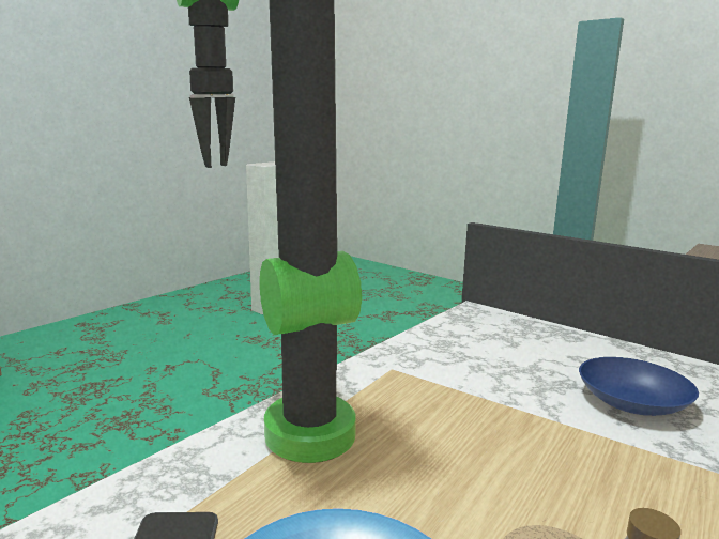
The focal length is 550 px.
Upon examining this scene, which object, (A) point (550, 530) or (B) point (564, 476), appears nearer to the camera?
(A) point (550, 530)

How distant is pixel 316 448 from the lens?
2.086 feet

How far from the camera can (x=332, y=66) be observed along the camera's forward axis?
571mm

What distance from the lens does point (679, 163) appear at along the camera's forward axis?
256.3 centimetres

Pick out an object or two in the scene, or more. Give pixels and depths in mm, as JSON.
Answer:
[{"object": "bowl", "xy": [638, 385], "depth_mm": 845}]

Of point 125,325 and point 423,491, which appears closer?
point 423,491

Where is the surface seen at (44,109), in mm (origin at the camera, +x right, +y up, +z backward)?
(-1425, 723, -2428)

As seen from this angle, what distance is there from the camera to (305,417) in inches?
25.60

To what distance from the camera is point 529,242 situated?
3.603 ft

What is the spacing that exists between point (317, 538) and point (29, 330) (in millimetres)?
2522

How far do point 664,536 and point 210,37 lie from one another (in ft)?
3.004

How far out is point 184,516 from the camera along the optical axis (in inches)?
21.34

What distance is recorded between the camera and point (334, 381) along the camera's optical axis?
66.0cm

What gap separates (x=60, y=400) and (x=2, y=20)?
159.9 centimetres

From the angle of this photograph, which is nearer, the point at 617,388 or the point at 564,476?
the point at 564,476

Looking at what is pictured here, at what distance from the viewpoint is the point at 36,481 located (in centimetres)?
151.4

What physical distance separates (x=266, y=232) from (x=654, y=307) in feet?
6.379

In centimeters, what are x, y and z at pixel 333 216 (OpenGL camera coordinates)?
(-2.9, 5.8, -60.7)
